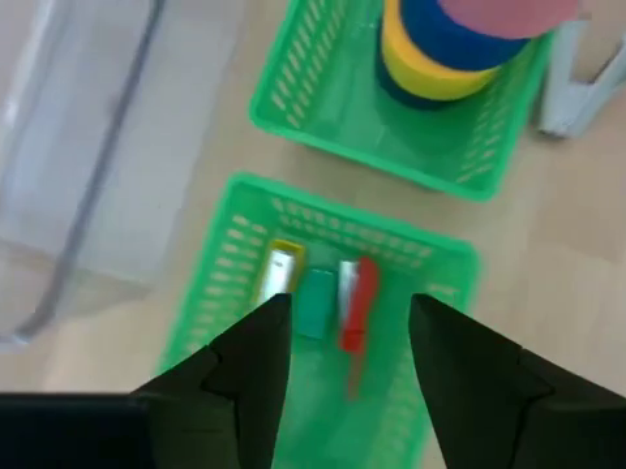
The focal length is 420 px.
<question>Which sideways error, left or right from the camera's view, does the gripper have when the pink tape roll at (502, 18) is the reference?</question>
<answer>left</answer>
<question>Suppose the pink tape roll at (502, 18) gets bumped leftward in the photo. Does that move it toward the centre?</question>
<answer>yes</answer>
